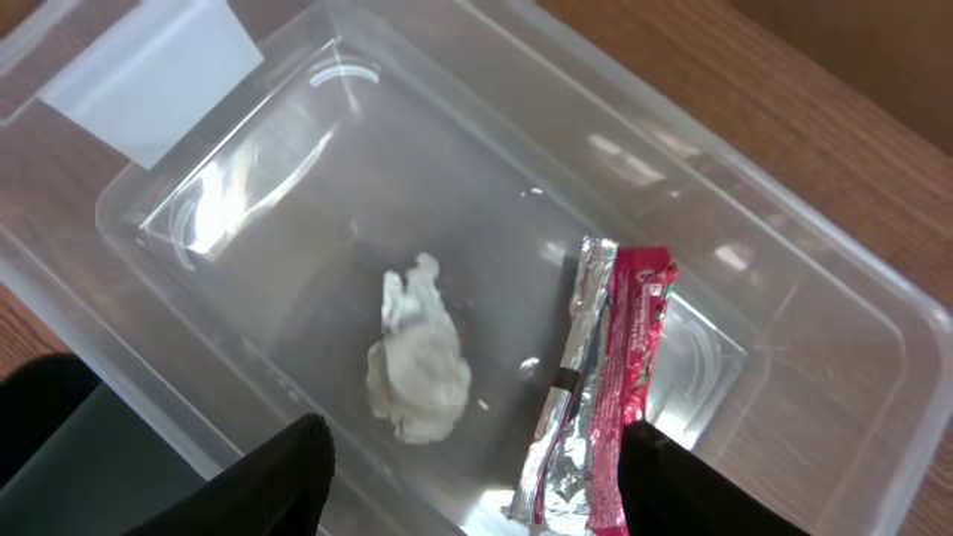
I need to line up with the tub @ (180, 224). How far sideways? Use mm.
Left: 159 mm
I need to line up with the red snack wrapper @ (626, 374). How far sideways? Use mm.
Right: 63 mm
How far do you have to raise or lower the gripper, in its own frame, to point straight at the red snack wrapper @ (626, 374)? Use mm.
Down: 57 mm
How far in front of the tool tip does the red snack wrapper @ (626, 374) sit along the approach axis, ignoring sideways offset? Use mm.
About 93 mm
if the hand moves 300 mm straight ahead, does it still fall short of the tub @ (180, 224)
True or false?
False
